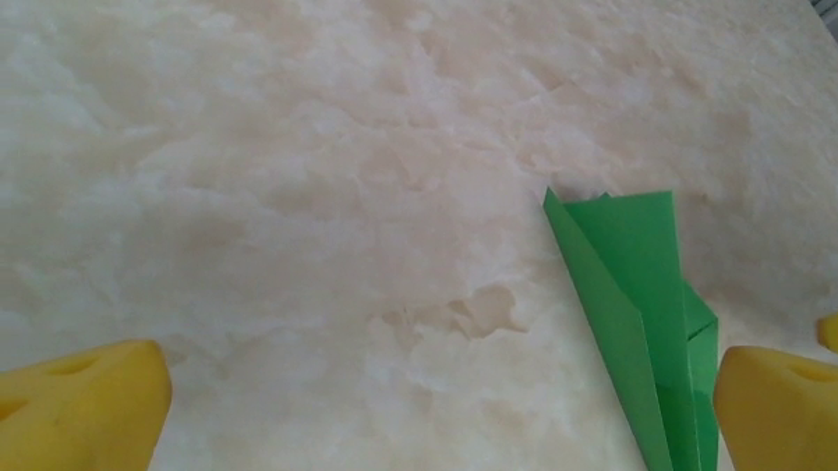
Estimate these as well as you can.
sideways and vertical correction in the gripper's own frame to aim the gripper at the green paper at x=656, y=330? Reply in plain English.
To line the gripper up with the green paper at x=656, y=330 in its own frame, it should move 11.0cm right and 12.3cm down.
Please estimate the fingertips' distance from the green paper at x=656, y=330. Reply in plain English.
Measured at the fingertips, my distance to the green paper at x=656, y=330 is 22.0cm.
